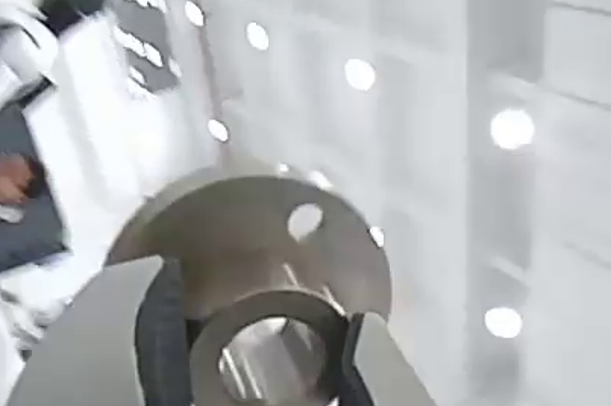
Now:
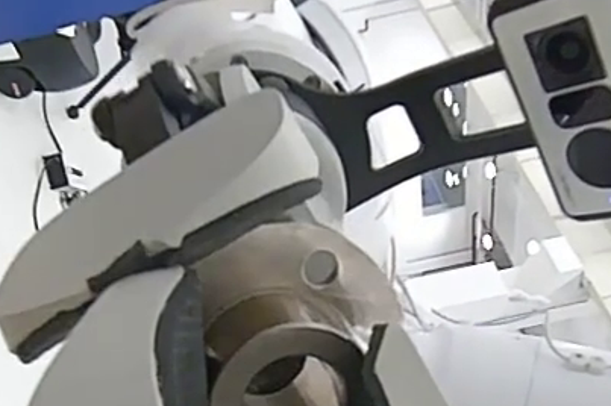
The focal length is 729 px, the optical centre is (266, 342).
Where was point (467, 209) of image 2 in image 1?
hidden
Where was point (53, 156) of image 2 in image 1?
out of view
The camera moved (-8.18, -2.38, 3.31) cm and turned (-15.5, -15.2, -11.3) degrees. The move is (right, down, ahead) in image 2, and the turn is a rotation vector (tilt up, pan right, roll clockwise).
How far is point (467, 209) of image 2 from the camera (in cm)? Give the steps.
In image 1: hidden, so can't triangulate
Estimated depth ≈ 684.6 cm
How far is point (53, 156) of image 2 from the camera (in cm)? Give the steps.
In image 1: out of view, so can't triangulate
Estimated depth ≈ 287.3 cm
